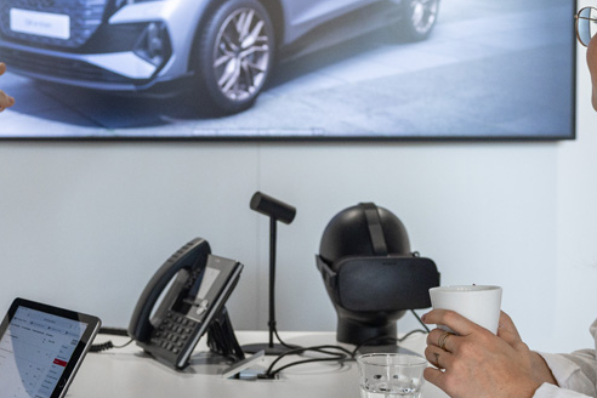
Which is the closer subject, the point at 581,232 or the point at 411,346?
the point at 411,346

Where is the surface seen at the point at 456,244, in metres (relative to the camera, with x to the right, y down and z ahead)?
(0.49, 0.14, 3.46)

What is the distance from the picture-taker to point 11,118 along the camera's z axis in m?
3.32

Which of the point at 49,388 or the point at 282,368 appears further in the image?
the point at 282,368

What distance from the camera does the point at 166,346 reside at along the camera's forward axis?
222 cm

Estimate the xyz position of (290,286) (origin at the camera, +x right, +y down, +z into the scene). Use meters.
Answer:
(-0.03, 0.28, 3.47)

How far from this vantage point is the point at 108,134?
11.0 ft

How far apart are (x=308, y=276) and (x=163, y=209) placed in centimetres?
51

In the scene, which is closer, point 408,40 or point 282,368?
point 282,368

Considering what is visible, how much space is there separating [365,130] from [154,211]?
711 millimetres

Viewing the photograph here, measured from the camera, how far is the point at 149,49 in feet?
10.9

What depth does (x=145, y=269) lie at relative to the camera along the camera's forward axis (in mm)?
3401

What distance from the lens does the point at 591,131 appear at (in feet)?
11.3

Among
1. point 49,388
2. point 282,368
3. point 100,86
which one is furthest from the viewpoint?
point 100,86

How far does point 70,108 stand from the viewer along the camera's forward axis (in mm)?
3336

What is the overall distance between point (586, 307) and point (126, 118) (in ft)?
5.12

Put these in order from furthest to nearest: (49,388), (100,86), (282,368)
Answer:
(100,86) > (282,368) > (49,388)

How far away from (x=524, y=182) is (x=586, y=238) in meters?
0.26

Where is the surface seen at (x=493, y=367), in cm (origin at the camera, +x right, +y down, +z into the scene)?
(26, 23, 150)

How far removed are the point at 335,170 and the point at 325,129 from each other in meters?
0.13

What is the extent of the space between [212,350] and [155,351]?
0.44 feet

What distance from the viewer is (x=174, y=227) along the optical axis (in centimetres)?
340

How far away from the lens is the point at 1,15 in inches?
131
